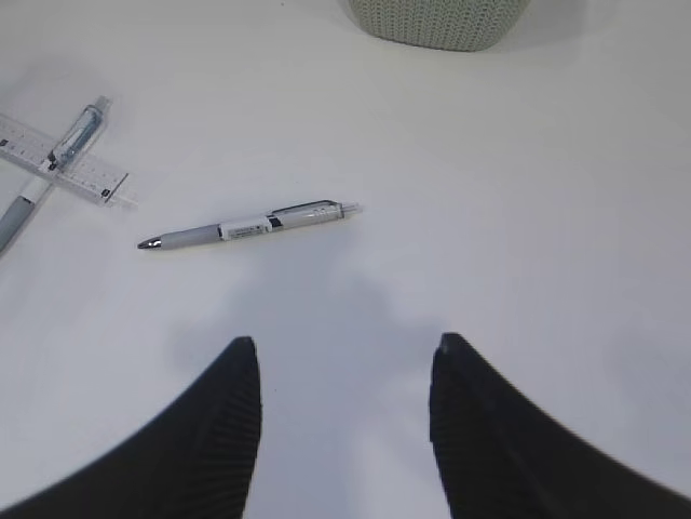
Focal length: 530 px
Input: Determine the axial distance between the fingertips and the ruler. [cm] A rough figure will do. Return JSON.
Output: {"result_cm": 27}
Input: Camera view: the ruler left or right of the gripper? Return JSON.
Output: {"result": "left"}
Input: How far ahead of the fingertips is the grey pen seen at (x=322, y=211), measured along the gripper's pointing direction? [cm] A rough figure will do. Return JSON.
Output: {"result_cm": 24}
